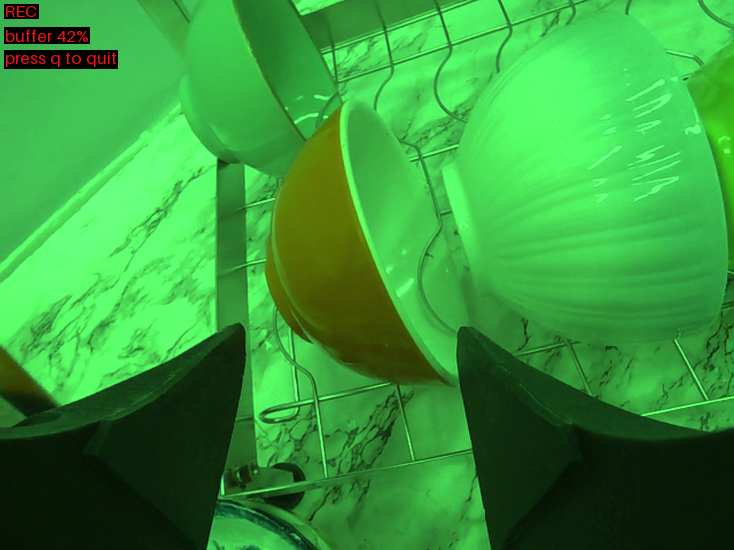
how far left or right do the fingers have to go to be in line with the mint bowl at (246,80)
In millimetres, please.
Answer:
48 mm left
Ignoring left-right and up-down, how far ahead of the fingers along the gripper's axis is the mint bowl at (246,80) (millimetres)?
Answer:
113 mm
